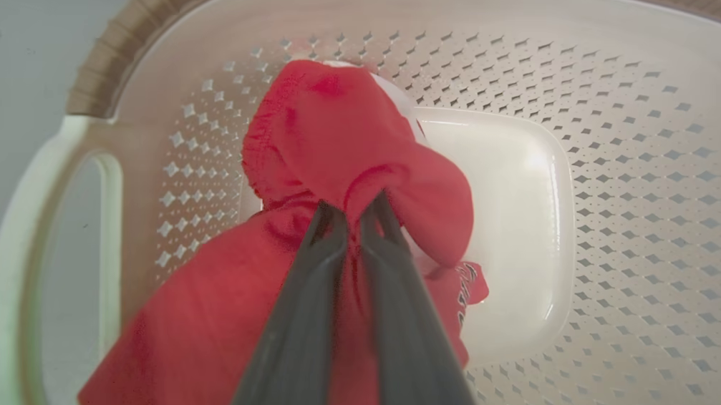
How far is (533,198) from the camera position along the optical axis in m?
0.277

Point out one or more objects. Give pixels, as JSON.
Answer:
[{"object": "red clothes", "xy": [349, 131]}]

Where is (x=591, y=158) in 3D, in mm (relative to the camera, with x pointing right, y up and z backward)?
(165, 31, -251)

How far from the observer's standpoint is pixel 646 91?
18.7cm

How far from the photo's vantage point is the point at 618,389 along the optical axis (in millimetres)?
227

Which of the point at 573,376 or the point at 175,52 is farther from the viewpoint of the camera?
the point at 573,376

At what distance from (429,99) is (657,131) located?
0.448ft

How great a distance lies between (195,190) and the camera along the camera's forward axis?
17.3 centimetres

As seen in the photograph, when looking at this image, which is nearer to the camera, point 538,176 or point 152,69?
point 152,69

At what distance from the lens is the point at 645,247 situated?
0.740 feet

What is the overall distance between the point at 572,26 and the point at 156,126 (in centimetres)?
18.3

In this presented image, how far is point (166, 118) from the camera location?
5.47 inches

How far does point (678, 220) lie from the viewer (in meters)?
0.205

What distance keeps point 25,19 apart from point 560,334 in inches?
18.69

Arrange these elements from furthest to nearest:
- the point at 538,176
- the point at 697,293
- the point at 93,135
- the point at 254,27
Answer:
the point at 538,176, the point at 697,293, the point at 254,27, the point at 93,135

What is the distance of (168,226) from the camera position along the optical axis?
6.17 inches

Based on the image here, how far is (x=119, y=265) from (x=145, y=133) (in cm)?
4.9

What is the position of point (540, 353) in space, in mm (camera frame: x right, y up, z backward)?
(133, -112, -271)
